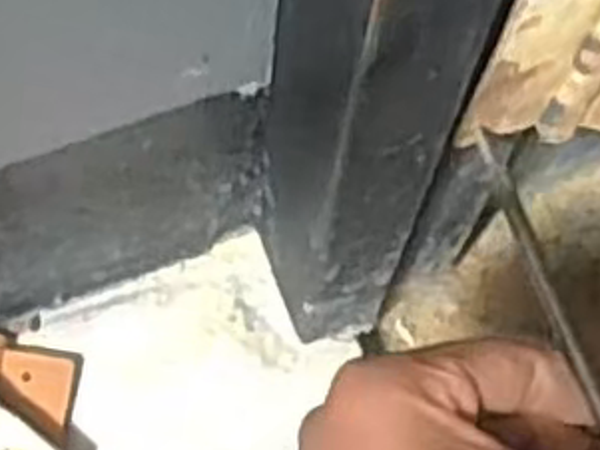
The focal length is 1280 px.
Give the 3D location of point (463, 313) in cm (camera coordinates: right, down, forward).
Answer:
(7.0, 3.9, 56.3)

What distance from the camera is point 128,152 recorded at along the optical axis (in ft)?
1.402

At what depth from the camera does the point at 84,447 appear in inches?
19.74

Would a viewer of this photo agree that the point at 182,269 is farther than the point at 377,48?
Yes

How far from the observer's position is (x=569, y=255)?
0.579m

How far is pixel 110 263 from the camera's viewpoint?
1.648 feet

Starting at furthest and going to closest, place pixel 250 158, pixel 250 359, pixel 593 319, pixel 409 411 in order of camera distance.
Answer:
1. pixel 593 319
2. pixel 250 359
3. pixel 250 158
4. pixel 409 411

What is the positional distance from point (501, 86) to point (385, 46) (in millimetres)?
88

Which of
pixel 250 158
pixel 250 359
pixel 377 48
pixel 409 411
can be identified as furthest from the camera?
pixel 250 359

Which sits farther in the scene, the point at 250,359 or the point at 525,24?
the point at 250,359

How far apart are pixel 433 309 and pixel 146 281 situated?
12.6 centimetres

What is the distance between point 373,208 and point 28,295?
0.167 m

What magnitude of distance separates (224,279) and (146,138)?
121mm

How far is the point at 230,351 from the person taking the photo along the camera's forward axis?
52.1 cm

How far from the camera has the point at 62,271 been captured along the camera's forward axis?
1.611 feet

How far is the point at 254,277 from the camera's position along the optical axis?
1.742 ft

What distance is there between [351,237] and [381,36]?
135 mm

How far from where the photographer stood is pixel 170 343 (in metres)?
0.521

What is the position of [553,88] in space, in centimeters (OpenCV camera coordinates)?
(7.3, -3.9, 38.5)

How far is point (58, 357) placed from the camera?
0.514m

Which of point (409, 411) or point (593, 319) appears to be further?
point (593, 319)

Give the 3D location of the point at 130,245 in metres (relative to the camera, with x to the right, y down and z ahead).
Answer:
(-0.066, 0.008, 0.493)

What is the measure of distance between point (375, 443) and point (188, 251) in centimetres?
21.6
